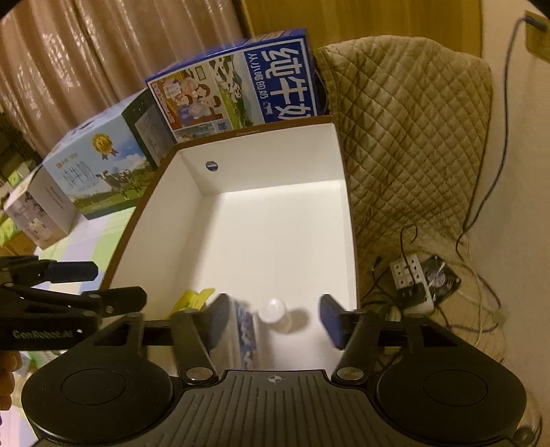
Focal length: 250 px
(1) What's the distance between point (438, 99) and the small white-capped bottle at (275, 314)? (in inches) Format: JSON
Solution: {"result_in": 19.7}
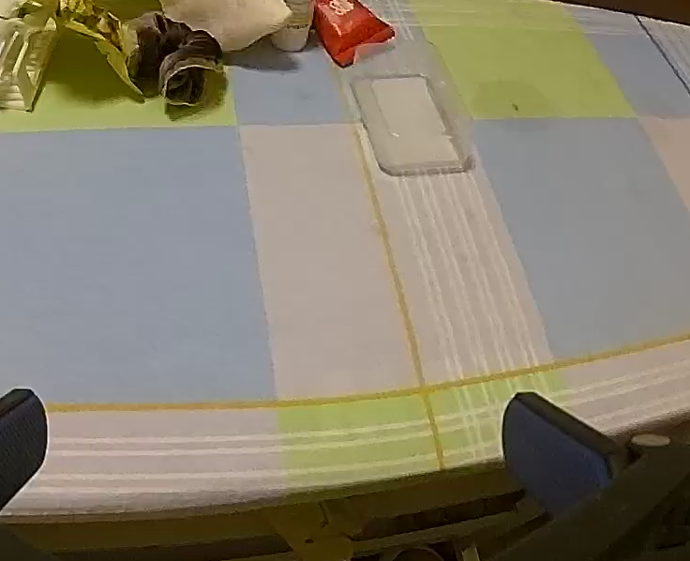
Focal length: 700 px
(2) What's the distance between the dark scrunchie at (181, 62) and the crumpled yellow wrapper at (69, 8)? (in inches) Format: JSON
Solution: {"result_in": 3.0}
